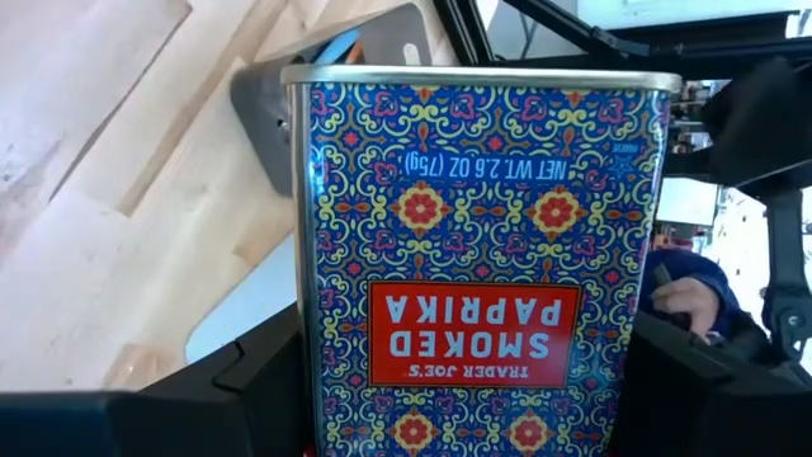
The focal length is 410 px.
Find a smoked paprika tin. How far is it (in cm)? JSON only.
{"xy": [477, 170], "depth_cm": 6.5}
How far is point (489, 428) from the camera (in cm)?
7.6
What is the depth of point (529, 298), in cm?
7.0
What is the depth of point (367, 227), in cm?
6.8
